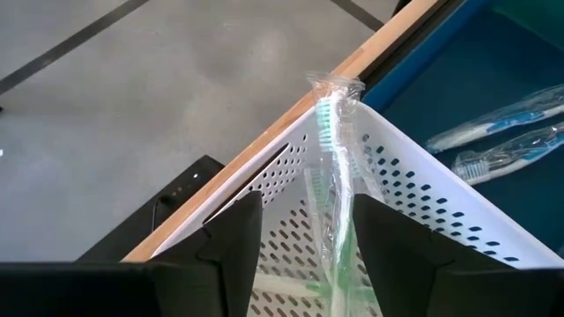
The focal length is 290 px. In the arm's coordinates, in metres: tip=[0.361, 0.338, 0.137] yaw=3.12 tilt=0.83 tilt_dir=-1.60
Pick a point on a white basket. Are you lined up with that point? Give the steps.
White basket: pixel (429, 195)
Where the gripper would land if lowered vertically: (297, 256)
Gap right in the image ≈ 0.074 m
Gap up in the image ≈ 0.024 m
Image right, in the arm's axes = (cos(yaw), sin(yaw)) = (cos(3.12), sin(3.12)) = (-1.000, 0.022)
Image up, in the arm's axes = (-sin(yaw), cos(yaw)) = (-0.022, -1.000)
Move = gap right × image right + gap up × image up = 0.074 × (-1.000, 0.022) + 0.024 × (-0.022, -1.000) = (-0.075, -0.022) m
New position = tip + move = (0.361, 0.338) + (-0.075, -0.022) = (0.286, 0.316) m
Length of the move = √((-0.075)² + (-0.022)²) = 0.078 m
Lined up (within 0.02 m)? 0.078 ≥ 0.02, so no
